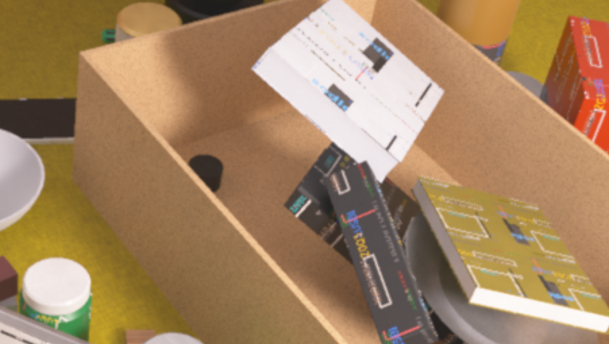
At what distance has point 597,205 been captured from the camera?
4.050 ft

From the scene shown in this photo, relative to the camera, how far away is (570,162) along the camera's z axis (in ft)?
4.09

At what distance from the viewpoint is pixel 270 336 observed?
3.437 ft

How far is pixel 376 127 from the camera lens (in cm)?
113.4

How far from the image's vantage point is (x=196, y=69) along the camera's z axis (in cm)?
130.8

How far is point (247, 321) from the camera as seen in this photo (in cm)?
107.4

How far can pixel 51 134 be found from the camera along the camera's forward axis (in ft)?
4.41

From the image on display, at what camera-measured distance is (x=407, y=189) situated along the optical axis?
1379 millimetres
